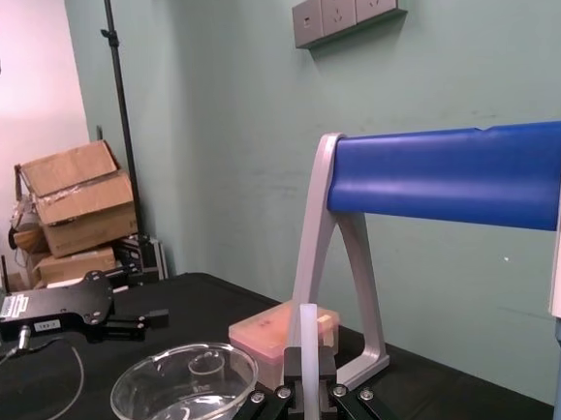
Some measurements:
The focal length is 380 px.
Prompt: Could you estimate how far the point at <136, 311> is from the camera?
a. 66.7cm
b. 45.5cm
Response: a.

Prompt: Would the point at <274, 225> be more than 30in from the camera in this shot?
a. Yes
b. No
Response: a.

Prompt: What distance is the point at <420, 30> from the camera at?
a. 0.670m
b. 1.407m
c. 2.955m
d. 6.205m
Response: a.

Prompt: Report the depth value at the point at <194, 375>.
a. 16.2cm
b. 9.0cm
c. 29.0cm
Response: c.

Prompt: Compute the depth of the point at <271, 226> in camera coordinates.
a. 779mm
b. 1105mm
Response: b.

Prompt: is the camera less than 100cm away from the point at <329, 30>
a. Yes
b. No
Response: a.

